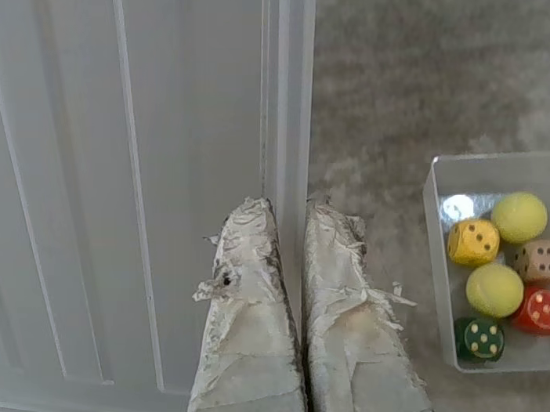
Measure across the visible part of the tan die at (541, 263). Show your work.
Physical size ≈ 5.3 cm
Opposite edges: (540, 239), (542, 282)
Size in the image = sqrt((542 - 540)^2 + (282 - 239)^2) = 43 px
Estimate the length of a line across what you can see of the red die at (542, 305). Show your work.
Physical size ≈ 5.6 cm
Opposite edges: (534, 333), (548, 289)
Size in the image = sqrt((548 - 534)^2 + (333 - 289)^2) = 46 px
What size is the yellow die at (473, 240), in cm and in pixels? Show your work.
Physical size ≈ 6.1 cm
Opposite edges: (473, 218), (473, 267)
Size in the image = 267 - 218 = 49 px
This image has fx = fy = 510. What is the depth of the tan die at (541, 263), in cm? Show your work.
Distance from the camera = focal length * physical size / size in the image = 510 * 5.3 / 43 = 62.9 cm
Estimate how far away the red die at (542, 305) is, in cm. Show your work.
Distance from the camera = focal length * physical size / size in the image = 510 * 5.6 / 46 = 62.1 cm
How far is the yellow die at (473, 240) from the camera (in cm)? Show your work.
Distance from the camera = focal length * physical size / size in the image = 510 * 6.1 / 49 = 63.5 cm
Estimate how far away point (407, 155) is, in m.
0.722
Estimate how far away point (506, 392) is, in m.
0.637
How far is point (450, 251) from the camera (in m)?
0.658
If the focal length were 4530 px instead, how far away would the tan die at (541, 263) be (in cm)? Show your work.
Distance from the camera = focal length * physical size / size in the image = 4530 * 5.3 / 43 = 558.3 cm
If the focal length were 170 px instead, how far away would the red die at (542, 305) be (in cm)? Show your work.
Distance from the camera = focal length * physical size / size in the image = 170 * 5.6 / 46 = 20.7 cm
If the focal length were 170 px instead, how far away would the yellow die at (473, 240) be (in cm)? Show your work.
Distance from the camera = focal length * physical size / size in the image = 170 * 6.1 / 49 = 21.2 cm
